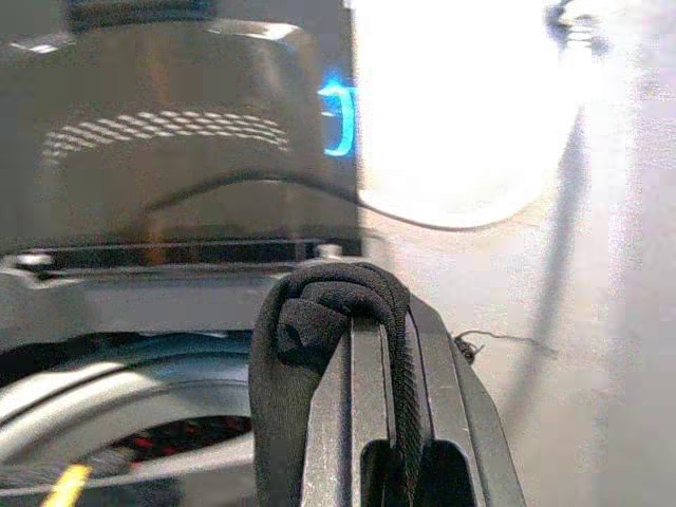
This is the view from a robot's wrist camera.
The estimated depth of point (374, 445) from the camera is 6.7 cm.
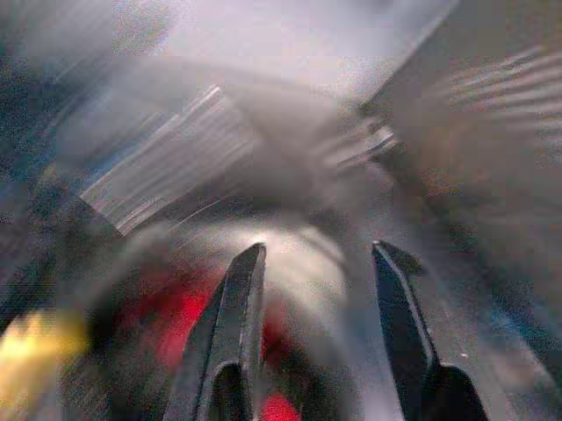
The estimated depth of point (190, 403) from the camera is 6.4 cm.
